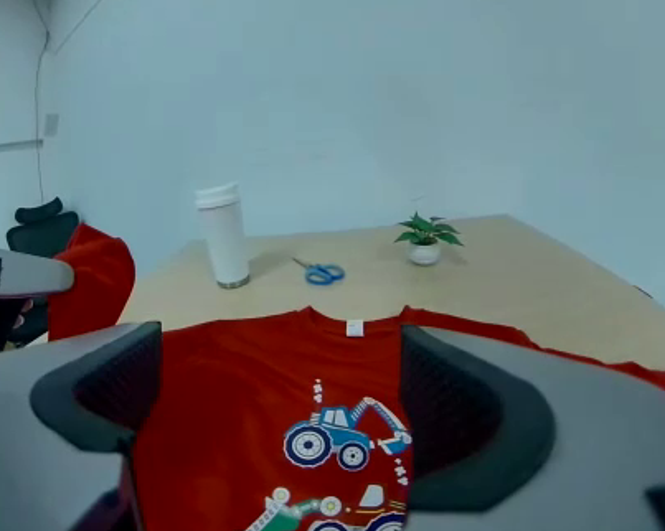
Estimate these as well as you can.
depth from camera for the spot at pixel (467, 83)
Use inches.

Maybe 21.7 inches.

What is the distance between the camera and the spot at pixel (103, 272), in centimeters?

14.3 centimeters, roughly.

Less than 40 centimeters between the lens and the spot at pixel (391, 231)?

no

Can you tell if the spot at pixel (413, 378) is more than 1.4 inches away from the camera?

yes

